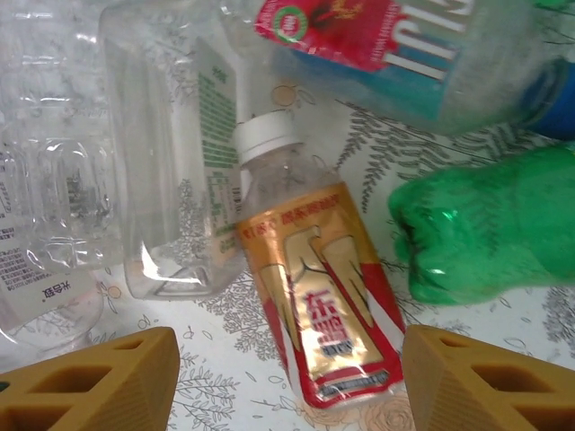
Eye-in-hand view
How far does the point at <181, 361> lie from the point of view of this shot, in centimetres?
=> 22.0 centimetres
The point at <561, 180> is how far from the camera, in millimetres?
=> 132 millimetres
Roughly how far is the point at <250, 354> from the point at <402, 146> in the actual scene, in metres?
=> 0.149 metres
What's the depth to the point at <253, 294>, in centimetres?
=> 20.8 centimetres
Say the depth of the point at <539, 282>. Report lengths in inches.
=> 5.7 inches
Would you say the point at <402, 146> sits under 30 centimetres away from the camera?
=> yes
